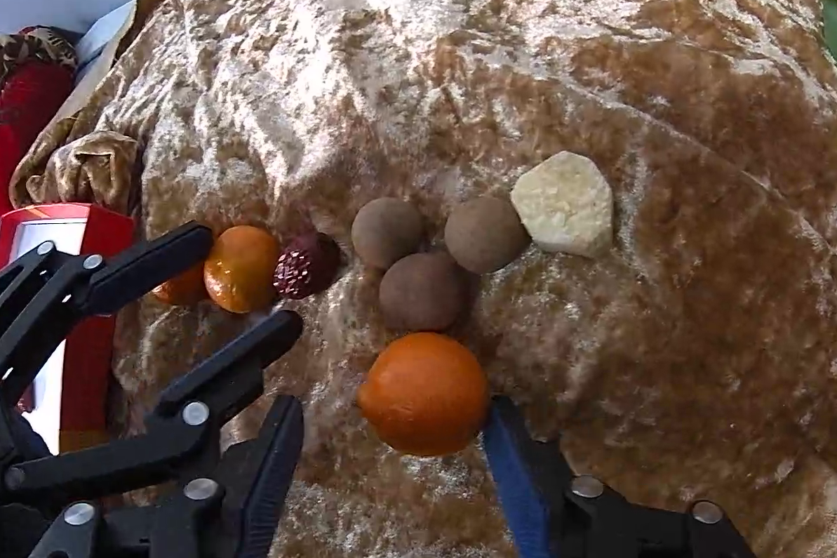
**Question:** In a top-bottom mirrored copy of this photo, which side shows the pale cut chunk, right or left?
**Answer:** Right.

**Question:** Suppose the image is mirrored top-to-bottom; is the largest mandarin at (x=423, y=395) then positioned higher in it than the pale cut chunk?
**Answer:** Yes.

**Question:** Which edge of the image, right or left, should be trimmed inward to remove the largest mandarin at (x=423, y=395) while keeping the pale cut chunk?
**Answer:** Left.

